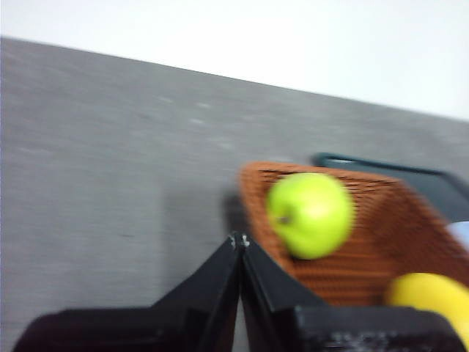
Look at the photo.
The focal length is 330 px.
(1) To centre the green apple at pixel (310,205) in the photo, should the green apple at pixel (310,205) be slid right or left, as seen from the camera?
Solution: left
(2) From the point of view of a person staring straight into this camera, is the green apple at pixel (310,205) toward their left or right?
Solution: left
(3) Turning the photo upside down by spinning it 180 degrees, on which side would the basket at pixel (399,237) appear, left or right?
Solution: left
